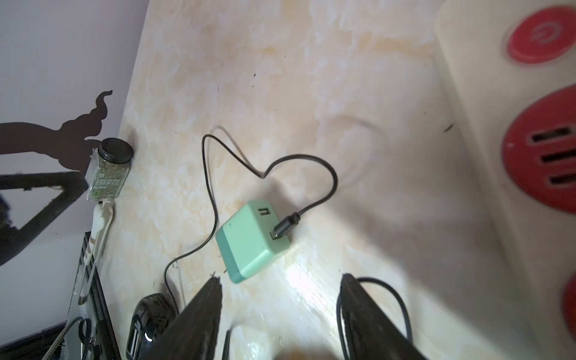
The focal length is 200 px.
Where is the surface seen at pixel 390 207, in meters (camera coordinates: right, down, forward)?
(0.062, 0.018, 0.113)

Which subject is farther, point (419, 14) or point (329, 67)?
point (329, 67)

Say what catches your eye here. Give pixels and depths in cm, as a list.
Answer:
- spice jar (107, 175): 32.6 cm
- green charger plug (253, 240): 13.8 cm

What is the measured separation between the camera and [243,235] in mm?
143

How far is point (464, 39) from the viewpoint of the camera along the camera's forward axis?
7.7 cm

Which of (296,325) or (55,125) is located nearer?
(296,325)

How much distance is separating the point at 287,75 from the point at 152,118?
0.24m

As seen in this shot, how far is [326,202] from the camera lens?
136mm

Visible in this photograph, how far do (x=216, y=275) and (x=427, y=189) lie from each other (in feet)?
0.62

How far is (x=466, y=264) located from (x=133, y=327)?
0.30m

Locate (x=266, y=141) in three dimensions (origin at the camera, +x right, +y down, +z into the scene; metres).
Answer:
(-0.012, -0.025, 0.170)

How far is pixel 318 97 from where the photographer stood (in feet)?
0.47

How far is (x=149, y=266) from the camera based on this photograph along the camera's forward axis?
280 mm

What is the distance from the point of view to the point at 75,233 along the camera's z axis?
48.0 cm

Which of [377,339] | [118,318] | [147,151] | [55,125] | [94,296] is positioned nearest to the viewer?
[377,339]

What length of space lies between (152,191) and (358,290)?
299 mm

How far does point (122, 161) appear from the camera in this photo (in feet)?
1.06

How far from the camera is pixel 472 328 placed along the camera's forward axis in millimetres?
92
